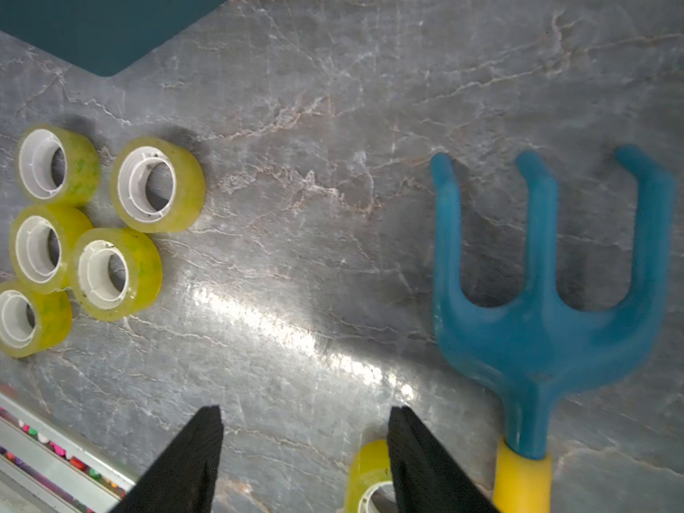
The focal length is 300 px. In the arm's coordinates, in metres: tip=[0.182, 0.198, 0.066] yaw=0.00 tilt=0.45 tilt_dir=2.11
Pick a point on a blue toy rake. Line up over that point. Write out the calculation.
Blue toy rake: pixel (540, 320)
Going straight down, the gripper lands at: (330, 355)
Error right in the image ≈ 0.079 m
Error up in the image ≈ 0.029 m
Image right, in the arm's axes = (cos(yaw), sin(yaw)) = (cos(0.00), sin(0.00)) = (1.000, 0.000)
Image up, in the arm's axes = (-sin(yaw), cos(yaw)) = (0.000, 1.000)
Move = error right × image right + error up × image up = 0.079 × (1.000, 0.000) + 0.029 × (0.000, 1.000) = (0.079, 0.029) m
Goal = tip + move = (0.182, 0.198) + (0.079, 0.029) = (0.261, 0.227) m
Length of the move = √(0.079² + 0.029²) = 0.084 m
Already lined up (within 0.02 m)? 0.084 ≥ 0.02, so no
